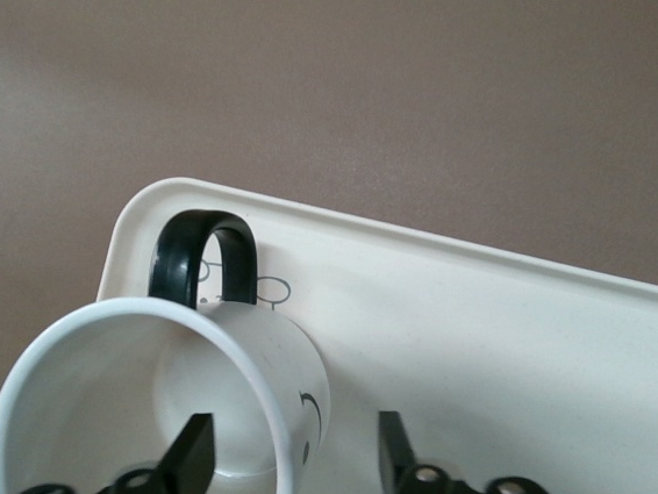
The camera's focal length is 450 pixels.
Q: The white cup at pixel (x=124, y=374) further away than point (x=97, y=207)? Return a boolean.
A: false
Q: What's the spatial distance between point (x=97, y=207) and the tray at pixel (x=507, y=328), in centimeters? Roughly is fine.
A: I'd say 20 cm.
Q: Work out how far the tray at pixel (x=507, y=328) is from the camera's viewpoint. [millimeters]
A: About 186 mm.
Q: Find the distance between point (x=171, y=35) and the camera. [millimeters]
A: It's about 224 mm away.
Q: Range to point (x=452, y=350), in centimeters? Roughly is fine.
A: 19 cm from the camera.
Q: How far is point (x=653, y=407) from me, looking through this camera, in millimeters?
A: It's roughly 175 mm from the lens.
